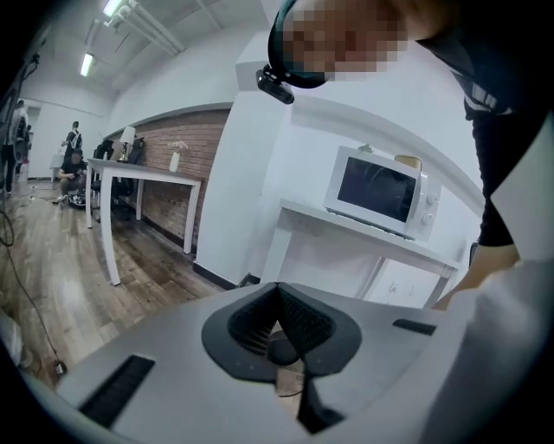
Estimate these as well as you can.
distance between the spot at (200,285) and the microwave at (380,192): 119 cm
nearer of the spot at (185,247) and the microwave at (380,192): the microwave at (380,192)
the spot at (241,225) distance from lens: 81 cm
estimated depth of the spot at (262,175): 74 cm
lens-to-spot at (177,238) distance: 123 cm
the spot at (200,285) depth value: 84 cm
